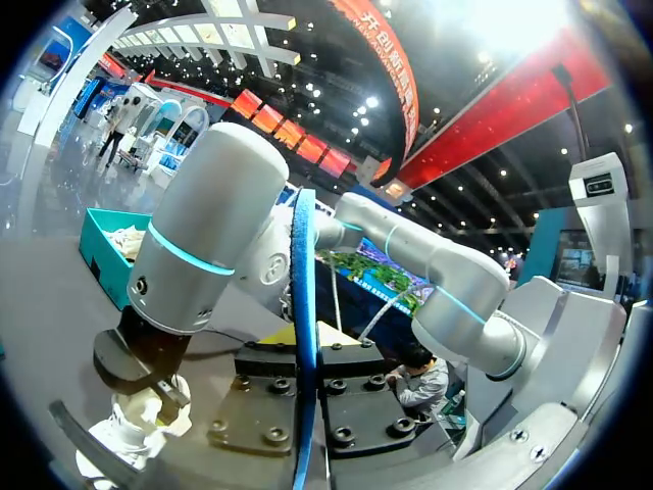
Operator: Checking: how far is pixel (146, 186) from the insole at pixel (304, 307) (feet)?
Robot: Roughly 16.4 feet
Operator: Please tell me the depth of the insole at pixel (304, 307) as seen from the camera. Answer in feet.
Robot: Roughly 0.3 feet
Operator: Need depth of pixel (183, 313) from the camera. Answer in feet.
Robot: Roughly 0.5 feet
